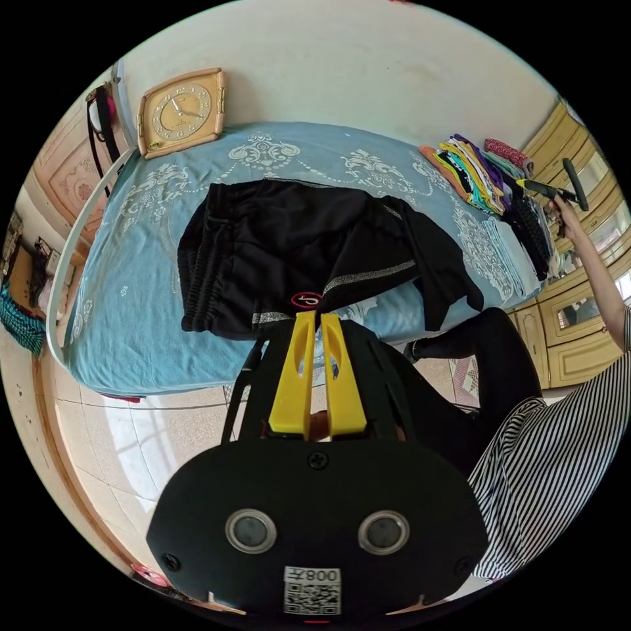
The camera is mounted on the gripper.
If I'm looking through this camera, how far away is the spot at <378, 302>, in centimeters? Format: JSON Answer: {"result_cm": 35.4}
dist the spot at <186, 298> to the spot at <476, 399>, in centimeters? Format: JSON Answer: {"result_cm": 167.6}
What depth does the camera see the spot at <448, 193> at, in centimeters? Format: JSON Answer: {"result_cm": 60.0}
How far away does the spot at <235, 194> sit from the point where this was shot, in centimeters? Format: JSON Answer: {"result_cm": 36.1}
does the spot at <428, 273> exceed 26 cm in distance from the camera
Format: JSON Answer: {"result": true}
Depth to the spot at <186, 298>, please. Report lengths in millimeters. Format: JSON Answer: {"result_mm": 289}
